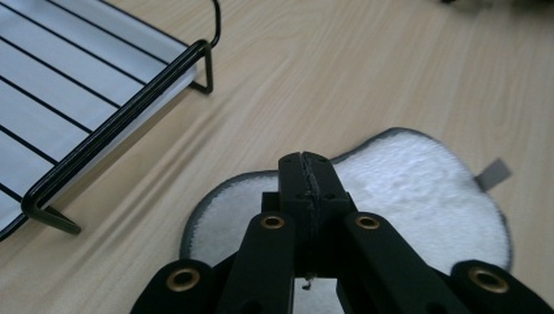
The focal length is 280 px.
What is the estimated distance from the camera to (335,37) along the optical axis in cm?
23.4

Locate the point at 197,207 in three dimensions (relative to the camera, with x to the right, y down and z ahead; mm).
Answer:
(-42, 26, 149)

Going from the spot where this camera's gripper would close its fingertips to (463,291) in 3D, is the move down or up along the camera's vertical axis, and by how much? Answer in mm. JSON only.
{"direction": "down", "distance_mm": 18}

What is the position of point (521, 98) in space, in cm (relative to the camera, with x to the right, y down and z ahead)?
(19.6, -4.7, 22.6)

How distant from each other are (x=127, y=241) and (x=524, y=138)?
0.267 meters

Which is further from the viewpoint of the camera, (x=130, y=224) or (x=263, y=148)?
(x=263, y=148)

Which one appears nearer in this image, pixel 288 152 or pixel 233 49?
pixel 288 152

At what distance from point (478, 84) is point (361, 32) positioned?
0.342ft

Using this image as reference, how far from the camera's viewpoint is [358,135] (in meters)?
0.186

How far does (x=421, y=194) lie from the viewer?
0.169 m

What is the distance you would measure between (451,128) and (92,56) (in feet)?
0.824

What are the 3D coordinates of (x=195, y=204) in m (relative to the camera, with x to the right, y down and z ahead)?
(-0.043, 0.025, 0.150)

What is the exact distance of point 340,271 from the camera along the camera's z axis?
0.079 metres

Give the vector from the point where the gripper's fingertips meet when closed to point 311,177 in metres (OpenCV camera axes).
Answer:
(0.002, -0.001, -0.021)

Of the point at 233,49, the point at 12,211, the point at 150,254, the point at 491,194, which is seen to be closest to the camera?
the point at 12,211

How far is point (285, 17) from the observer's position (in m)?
0.239

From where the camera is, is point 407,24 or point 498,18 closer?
point 407,24

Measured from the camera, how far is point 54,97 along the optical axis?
0.169 meters

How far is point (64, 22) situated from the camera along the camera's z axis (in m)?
0.198

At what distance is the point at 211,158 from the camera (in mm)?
165

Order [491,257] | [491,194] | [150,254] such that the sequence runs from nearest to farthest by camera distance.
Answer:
[150,254] < [491,257] < [491,194]

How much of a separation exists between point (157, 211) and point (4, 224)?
0.057m

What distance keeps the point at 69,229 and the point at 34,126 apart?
0.074m

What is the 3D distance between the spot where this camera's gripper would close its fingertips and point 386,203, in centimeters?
7.6

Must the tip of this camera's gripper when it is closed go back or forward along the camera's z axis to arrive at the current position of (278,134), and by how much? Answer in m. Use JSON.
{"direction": "forward", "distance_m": 0.066}

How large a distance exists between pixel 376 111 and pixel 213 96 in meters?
0.113

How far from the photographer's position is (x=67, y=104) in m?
0.168
